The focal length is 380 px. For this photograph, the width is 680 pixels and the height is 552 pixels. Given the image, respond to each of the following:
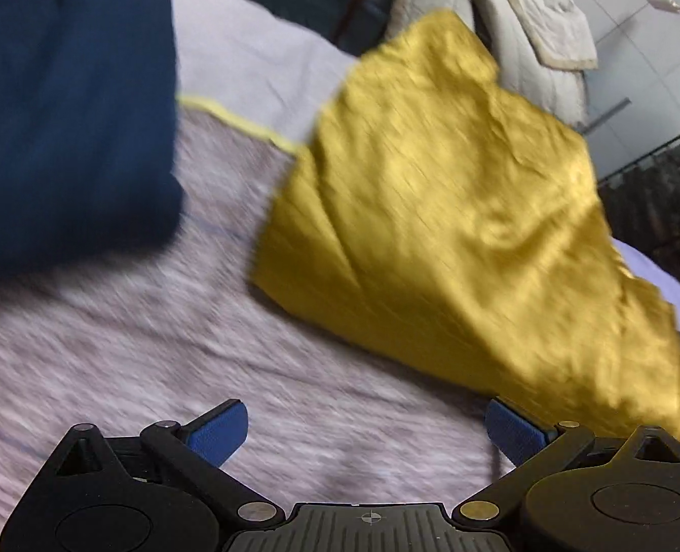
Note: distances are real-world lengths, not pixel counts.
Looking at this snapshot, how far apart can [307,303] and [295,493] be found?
10.9 cm

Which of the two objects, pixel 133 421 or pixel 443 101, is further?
pixel 443 101

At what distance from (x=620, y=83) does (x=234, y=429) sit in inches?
55.76

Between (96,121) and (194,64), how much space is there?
6.69 inches

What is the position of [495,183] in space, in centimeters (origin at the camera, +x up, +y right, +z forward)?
(6.5, 10.5, 24.0)

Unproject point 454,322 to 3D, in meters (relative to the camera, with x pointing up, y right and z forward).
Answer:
(-0.026, 0.064, 0.205)

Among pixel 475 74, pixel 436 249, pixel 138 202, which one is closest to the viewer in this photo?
pixel 138 202

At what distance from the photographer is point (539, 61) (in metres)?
0.510

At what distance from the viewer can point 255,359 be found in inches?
8.18

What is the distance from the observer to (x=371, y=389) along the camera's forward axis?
23.3 centimetres

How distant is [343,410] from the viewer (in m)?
0.219

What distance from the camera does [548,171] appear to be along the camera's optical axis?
26.6 centimetres

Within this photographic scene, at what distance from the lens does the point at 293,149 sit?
0.890 feet

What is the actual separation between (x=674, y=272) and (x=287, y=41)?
1.094 metres

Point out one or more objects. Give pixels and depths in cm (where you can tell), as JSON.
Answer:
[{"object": "grey-mauve bedcover", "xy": [140, 351], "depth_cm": 17.9}, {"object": "shiny gold garment", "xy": [459, 209], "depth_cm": 21.6}, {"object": "black wire rack", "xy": [677, 209]}, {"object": "navy garment", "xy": [49, 118]}]

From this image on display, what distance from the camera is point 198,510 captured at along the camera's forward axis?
5.6 centimetres

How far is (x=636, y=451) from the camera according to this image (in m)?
0.063
